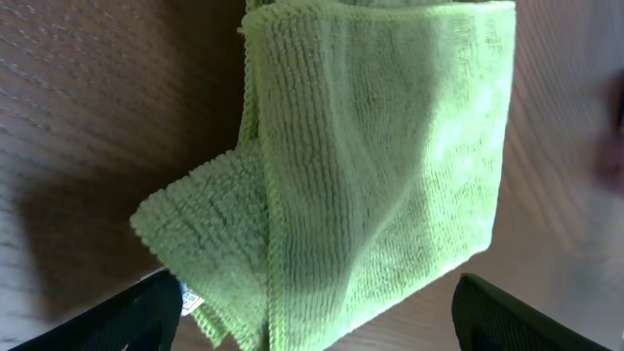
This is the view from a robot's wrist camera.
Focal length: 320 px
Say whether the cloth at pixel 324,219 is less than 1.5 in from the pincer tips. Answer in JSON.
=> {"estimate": true}
